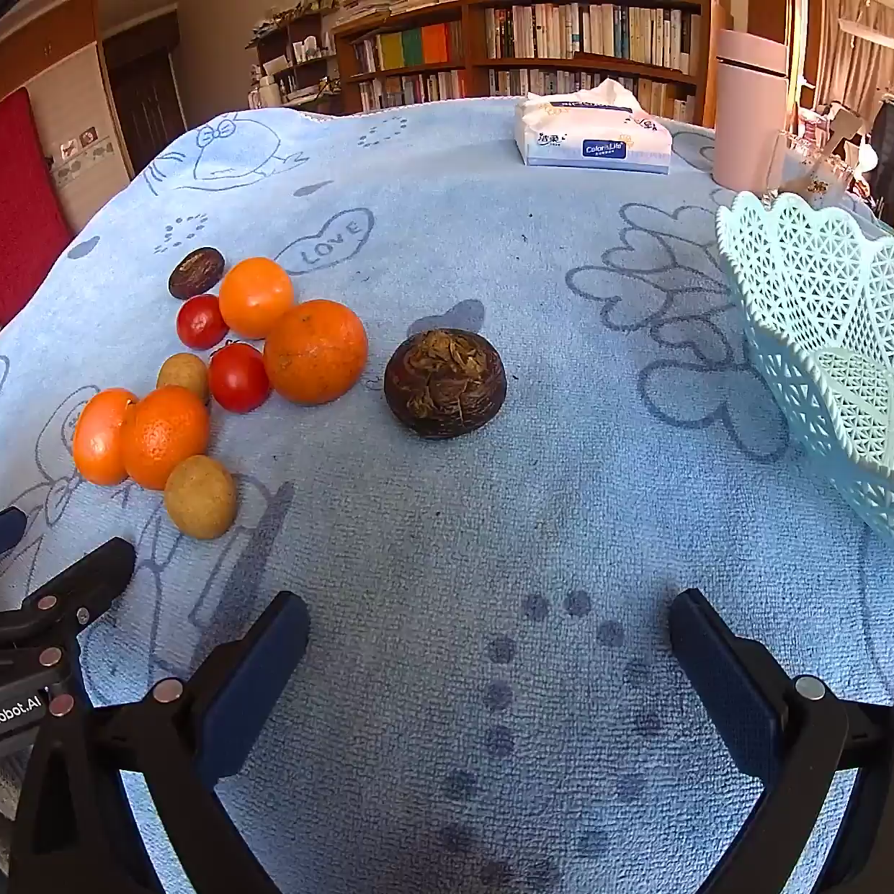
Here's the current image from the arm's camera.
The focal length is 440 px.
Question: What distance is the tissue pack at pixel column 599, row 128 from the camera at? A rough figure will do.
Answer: 27 centimetres

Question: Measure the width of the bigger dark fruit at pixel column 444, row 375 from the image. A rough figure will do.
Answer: 4 centimetres

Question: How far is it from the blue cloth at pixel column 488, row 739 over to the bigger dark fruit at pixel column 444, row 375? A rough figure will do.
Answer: 10 centimetres

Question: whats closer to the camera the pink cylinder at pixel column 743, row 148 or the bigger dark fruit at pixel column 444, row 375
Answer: The bigger dark fruit

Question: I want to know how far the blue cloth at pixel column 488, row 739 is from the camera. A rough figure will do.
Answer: 9 centimetres

